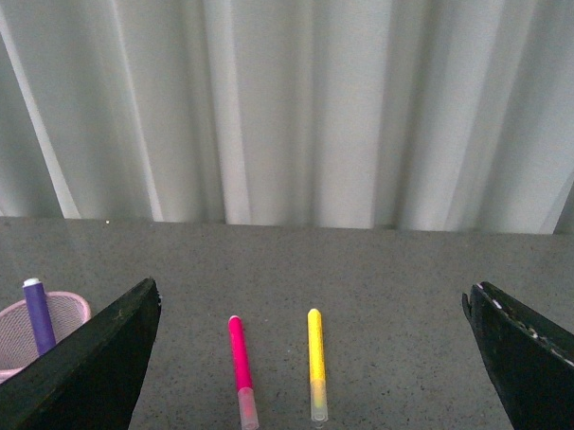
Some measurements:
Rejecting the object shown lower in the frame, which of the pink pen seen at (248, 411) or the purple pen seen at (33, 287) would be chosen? The purple pen.
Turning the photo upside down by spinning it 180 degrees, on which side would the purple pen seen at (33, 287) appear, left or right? Right.
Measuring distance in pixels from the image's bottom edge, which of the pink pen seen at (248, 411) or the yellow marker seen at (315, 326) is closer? The pink pen.
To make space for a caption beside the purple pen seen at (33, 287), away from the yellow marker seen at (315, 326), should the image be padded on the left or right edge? Left.
